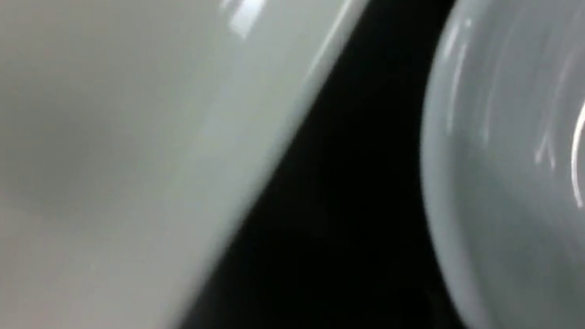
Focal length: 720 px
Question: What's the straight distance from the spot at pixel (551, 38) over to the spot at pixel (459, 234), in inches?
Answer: Roughly 1.4 in.

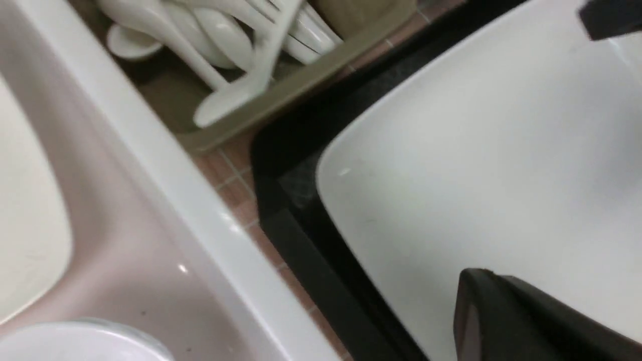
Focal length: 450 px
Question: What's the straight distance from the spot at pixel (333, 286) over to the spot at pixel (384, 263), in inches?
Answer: Roughly 1.7 in.

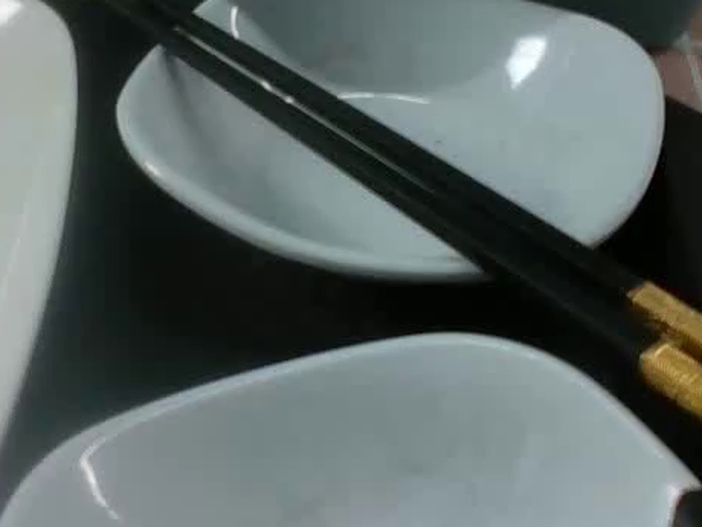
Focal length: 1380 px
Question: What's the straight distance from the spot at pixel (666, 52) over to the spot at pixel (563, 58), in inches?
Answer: Roughly 3.0 in.

